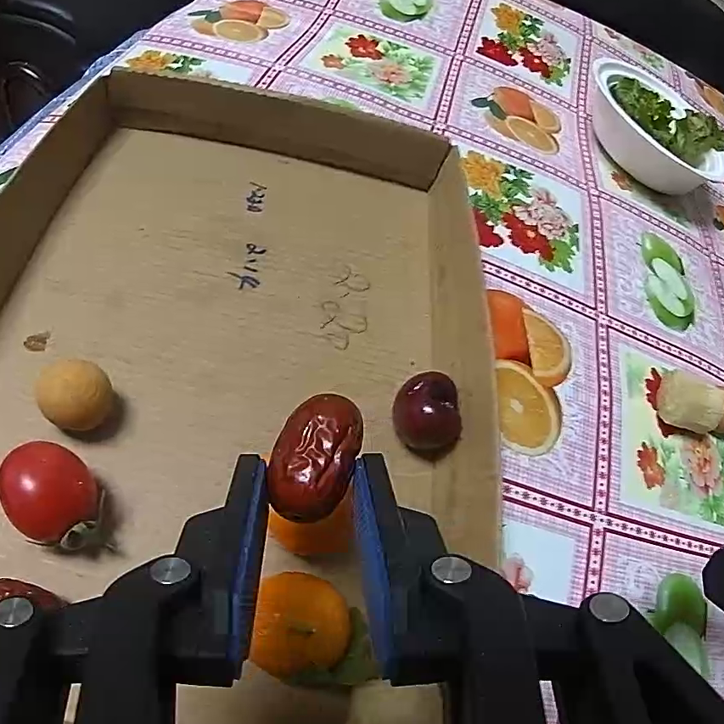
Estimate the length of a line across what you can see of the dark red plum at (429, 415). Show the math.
Real size: about 2.6 cm
Edges: (392, 415), (460, 415)
Apparent size = 460 - 392 = 68 px
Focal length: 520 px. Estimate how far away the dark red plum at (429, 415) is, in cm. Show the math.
Distance = focal length * real size / apparent size = 520 * 2.6 / 68 = 19.9 cm
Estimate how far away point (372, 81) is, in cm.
35.6
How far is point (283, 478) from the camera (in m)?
0.113
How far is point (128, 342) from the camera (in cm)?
20.3
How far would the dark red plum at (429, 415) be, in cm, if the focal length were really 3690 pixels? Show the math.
Distance = focal length * real size / apparent size = 3690 * 2.6 / 68 = 141.1 cm
